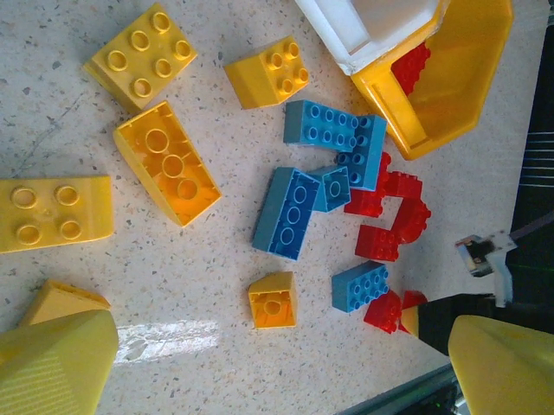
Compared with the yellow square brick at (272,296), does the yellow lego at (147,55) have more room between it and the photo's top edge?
no
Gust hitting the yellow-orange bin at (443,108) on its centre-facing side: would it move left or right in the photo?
right
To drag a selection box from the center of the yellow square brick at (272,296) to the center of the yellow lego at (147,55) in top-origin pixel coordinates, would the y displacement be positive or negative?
negative
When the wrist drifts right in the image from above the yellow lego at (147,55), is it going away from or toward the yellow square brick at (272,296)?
toward
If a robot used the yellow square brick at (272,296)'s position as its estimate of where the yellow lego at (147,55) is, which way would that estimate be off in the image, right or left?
right
